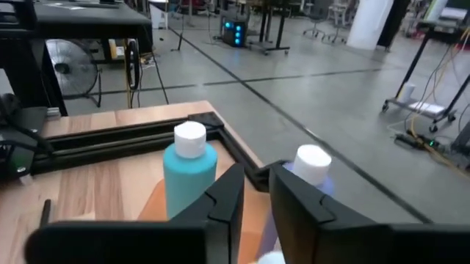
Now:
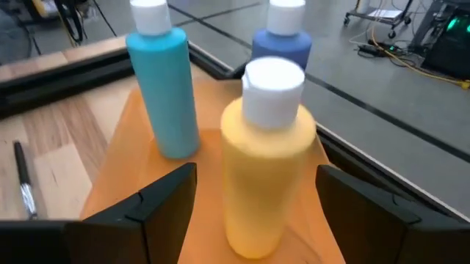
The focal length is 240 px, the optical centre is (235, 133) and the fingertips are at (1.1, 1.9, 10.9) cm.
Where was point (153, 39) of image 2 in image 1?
[186, 161]
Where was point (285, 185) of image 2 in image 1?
out of view
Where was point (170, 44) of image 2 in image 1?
[199, 168]
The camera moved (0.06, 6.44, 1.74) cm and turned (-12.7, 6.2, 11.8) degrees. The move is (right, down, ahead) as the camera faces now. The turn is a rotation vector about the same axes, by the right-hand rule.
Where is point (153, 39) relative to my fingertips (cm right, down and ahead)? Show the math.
In image 1: (186, 161)
Lens distortion: small
With the camera's turn undone = (186, 161) rotated by (12.7, -6.2, -11.8) degrees = (160, 120)
Disparity in y = 120 - 39 = 81 px
Pixels from centre = 120 - 133 = -13 px
Depth = (focal length * move down - pixels from centre * move ahead) / disparity = (240 * 6.44 - (-13) * 1.74) / 81 = (1545.6 - (-22.62)) / 81 = 1568.22 / 81 = 19.4 cm
Right of the camera = (x - centre x) * depth / focal length = (153 - 235) * 19.4 / 240 = -6.6 cm
Down from the camera = (y - centre y) * depth / focal length = (39 - 133) * 19.4 / 240 = -7.6 cm
From the fingertips = (right, down, depth) - fingertips = (-6.6, -7.6, 19.4) - (1.1, 1.9, 10.9) = (-7.7, -9.5, 8.5) cm
Would the fingertips close on that exact spot? no
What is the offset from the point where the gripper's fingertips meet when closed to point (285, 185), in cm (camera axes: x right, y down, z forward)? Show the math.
In image 1: out of view, so can't triangulate
Depth ≈ 12.9 cm
Right of the camera = (x - centre x) * depth / focal length = (285 - 235) * 12.9 / 240 = 2.7 cm
Down from the camera = (y - centre y) * depth / focal length = (185 - 133) * 12.9 / 240 = 2.8 cm
From the fingertips = (right, down, depth) - fingertips = (2.7, 2.8, 12.9) - (1.1, 1.9, 10.9) = (1.6, 0.9, 2.0) cm
Would the fingertips close on that exact spot? no
